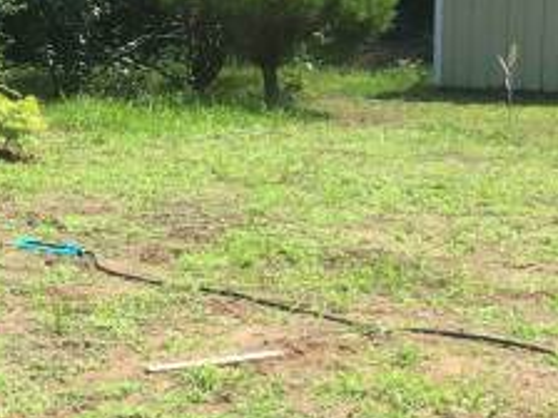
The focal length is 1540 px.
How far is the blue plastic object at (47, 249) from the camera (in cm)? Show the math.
Edges: (14, 243), (89, 252)
Physical span ≈ 38.3 cm
Span in the image = √((89 - 14)² + (252 - 243)²) = 76 px
Depth = focal length · physical span / span in the image = 1540 · 38.3 / 76 = 776.1 cm
